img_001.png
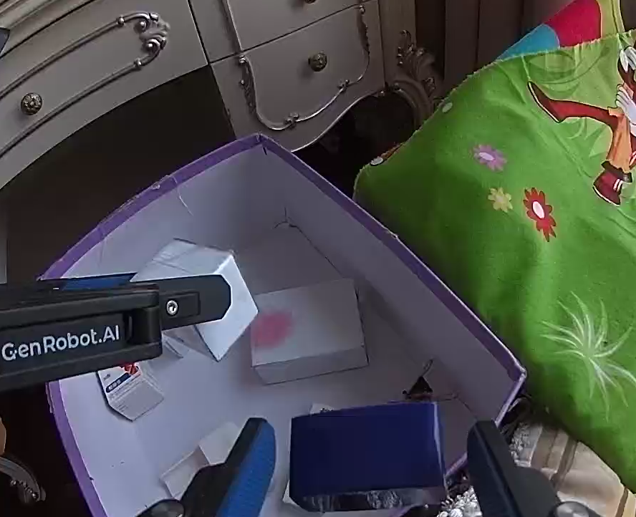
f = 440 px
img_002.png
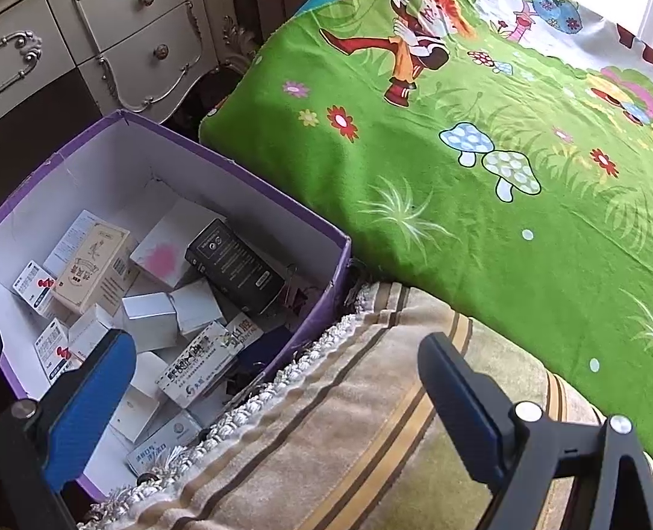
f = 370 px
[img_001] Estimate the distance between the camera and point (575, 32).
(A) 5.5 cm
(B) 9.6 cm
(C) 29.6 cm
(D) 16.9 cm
(C)

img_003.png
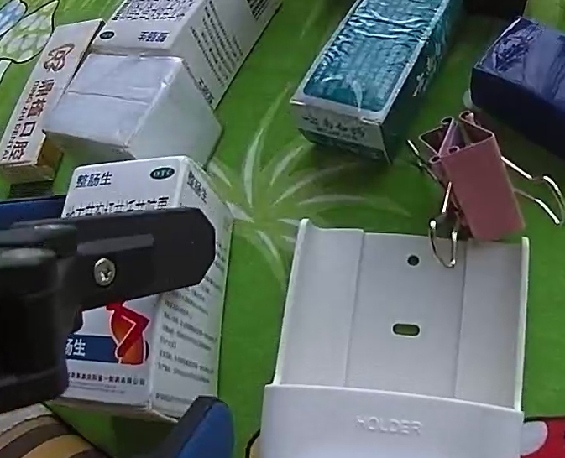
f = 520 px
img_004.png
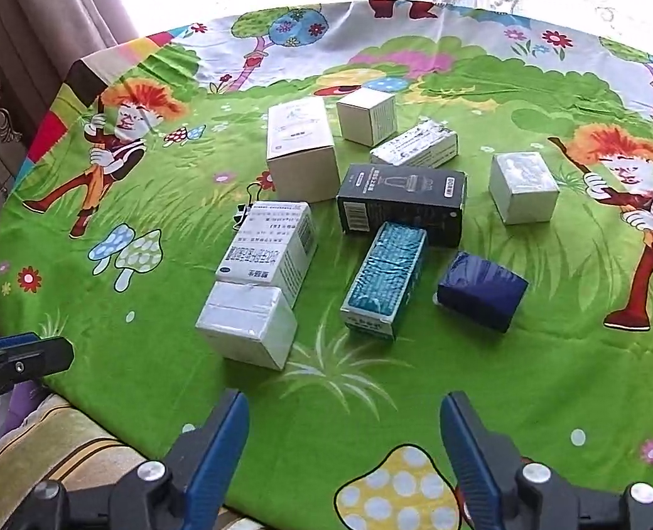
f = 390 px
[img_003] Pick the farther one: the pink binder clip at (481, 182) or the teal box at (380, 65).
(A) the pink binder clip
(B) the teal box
(B)

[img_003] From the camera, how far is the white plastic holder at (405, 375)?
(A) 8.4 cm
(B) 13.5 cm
(B)

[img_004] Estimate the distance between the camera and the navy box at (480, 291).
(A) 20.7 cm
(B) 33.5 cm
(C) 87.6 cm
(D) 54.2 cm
(A)

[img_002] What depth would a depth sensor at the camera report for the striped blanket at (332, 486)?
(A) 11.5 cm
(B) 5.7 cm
(A)

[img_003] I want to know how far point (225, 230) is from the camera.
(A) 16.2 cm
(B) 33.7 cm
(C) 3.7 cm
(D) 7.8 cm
(A)

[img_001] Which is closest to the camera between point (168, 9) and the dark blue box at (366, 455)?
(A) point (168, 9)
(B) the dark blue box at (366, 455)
(B)

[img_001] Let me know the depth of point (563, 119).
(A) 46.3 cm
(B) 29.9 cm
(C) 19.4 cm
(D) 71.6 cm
(B)

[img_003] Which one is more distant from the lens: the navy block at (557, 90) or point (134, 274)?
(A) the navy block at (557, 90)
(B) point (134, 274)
(A)

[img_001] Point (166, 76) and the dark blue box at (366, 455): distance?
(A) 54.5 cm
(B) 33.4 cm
(A)

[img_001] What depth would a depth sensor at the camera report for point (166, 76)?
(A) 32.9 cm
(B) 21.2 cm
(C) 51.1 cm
(C)

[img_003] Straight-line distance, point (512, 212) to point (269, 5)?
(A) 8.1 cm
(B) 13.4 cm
(B)

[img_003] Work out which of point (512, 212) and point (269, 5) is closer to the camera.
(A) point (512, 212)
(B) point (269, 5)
(A)

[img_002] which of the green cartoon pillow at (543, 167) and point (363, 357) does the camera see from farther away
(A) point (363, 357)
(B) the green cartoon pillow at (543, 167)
(B)

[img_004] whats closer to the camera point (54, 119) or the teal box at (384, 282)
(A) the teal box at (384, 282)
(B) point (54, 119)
(A)

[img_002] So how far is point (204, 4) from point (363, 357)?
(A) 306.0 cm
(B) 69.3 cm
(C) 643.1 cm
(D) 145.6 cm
(B)

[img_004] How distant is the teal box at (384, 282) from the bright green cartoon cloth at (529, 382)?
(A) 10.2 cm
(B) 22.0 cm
(A)

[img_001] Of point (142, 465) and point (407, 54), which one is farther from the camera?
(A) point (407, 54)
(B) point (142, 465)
(A)

